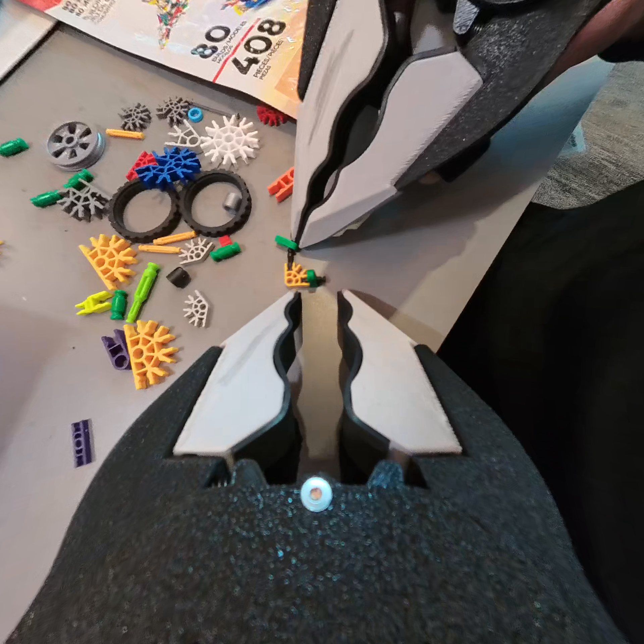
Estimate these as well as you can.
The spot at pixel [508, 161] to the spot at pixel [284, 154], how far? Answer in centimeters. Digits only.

14.2

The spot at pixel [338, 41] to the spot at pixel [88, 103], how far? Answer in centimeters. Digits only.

20.3

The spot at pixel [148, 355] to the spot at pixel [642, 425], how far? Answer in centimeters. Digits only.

22.0

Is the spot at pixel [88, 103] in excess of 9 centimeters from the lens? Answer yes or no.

yes

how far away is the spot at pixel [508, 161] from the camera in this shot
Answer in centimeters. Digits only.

16.9

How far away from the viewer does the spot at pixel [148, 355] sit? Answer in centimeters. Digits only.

14.8

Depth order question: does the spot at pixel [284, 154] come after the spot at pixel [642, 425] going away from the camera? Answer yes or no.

yes

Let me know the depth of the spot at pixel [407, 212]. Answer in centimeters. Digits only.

16.5

